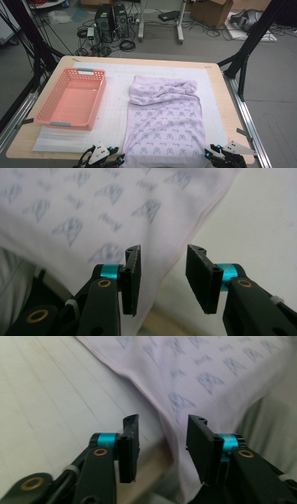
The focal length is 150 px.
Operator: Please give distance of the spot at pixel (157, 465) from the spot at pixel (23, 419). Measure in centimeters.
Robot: ~9.9 centimeters
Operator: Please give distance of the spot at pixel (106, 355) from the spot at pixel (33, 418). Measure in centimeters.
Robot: ~9.0 centimeters
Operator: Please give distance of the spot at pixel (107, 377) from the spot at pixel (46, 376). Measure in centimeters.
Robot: ~5.2 centimeters
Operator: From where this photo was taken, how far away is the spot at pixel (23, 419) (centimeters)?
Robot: ~10.7 centimeters
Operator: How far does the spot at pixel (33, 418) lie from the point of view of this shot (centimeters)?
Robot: ~10.8 centimeters
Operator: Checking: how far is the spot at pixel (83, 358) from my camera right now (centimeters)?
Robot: ~15.4 centimeters
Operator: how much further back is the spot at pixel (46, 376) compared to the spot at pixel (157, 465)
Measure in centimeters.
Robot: ~3.2 centimeters
